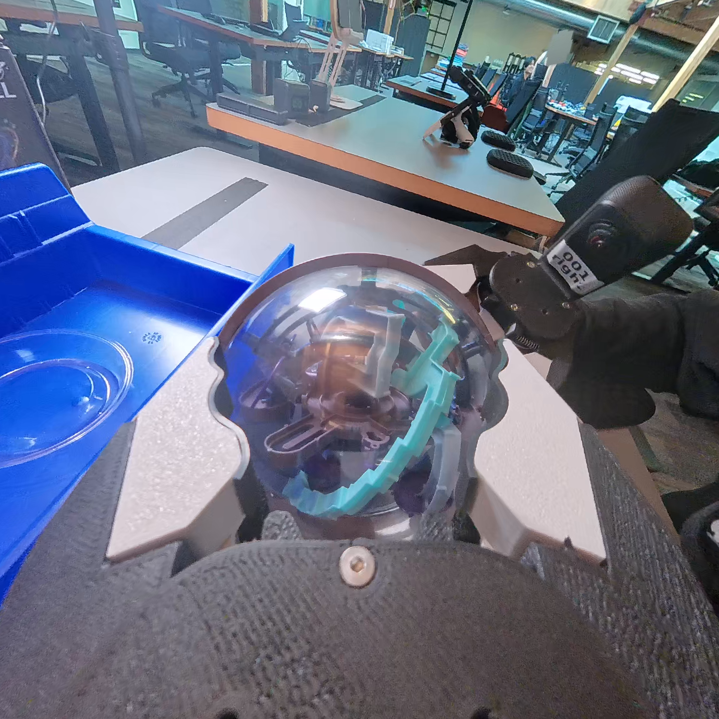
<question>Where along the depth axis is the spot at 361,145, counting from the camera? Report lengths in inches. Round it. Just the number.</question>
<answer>26</answer>
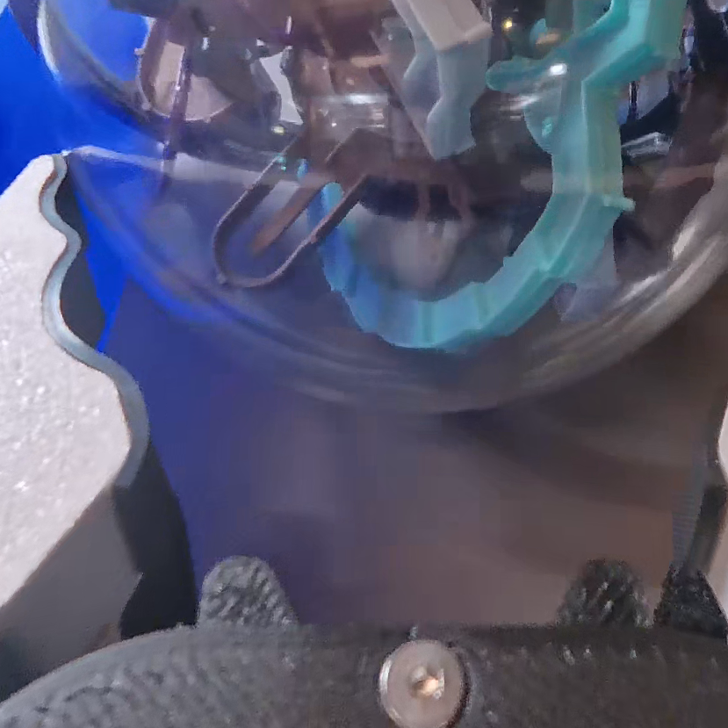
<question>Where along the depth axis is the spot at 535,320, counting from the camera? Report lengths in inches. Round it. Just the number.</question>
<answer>5</answer>
